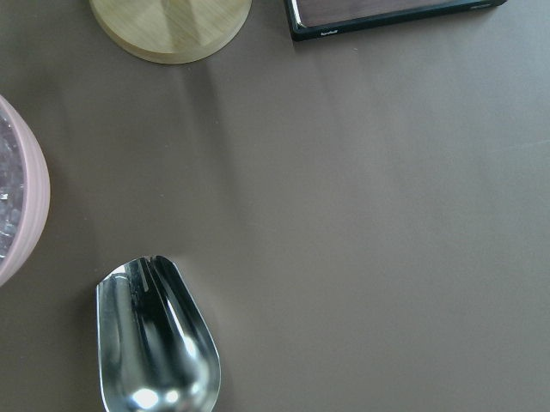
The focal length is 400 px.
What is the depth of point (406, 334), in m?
0.366
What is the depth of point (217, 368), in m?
0.324
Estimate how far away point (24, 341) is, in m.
0.352
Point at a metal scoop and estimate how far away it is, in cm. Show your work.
Location: (159, 360)
Edges: (98, 337), (209, 333)
Span in the image = √((209 − 98)² + (337 − 333)²) = 111 px
Actual span ≈ 9.2 cm
Distance from the camera = focal length × actual span / span in the image = 400 × 9.2 / 111 = 33.2 cm
